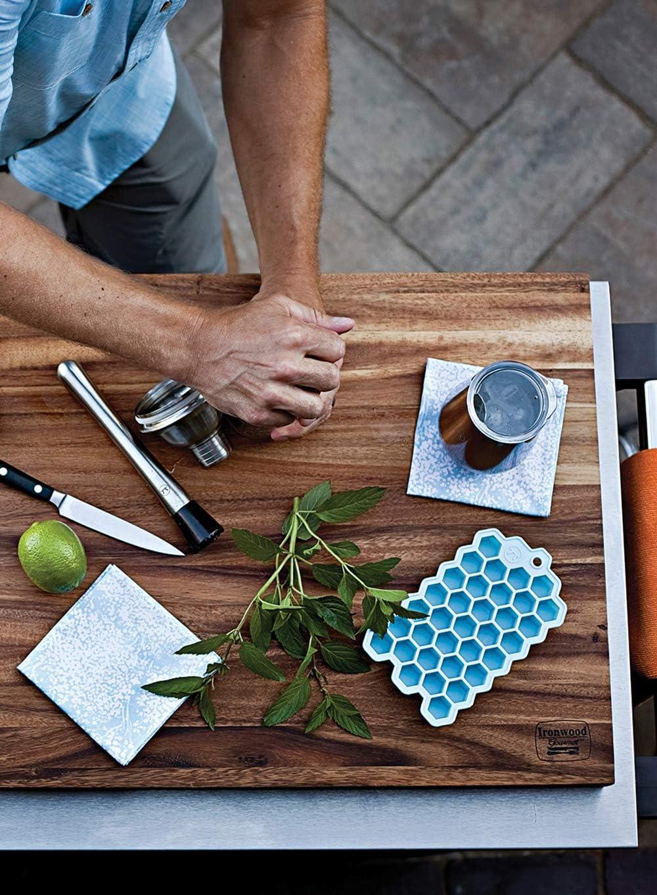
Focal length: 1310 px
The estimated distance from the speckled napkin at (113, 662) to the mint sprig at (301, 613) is 6.8 inches.
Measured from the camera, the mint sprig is 42.8 inches away.
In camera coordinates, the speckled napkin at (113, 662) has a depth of 44.2 inches.
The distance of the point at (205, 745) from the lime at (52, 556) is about 8.1 inches.
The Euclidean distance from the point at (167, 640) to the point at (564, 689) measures 13.4 inches.
